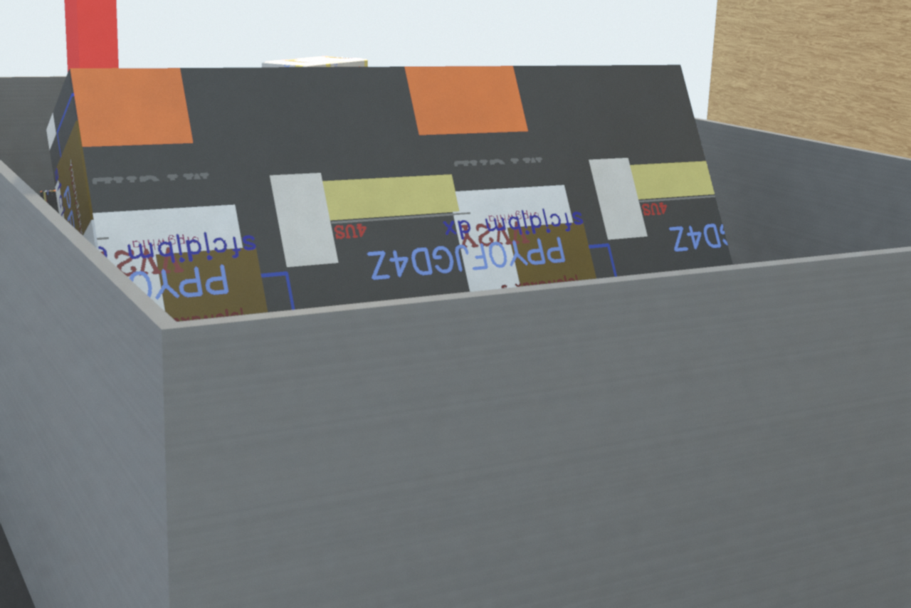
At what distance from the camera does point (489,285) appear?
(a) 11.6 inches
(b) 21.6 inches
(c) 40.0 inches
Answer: b
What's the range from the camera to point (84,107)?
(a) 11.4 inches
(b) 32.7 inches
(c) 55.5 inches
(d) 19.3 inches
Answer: d
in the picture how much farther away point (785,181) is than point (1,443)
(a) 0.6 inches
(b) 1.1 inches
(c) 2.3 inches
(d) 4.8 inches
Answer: d
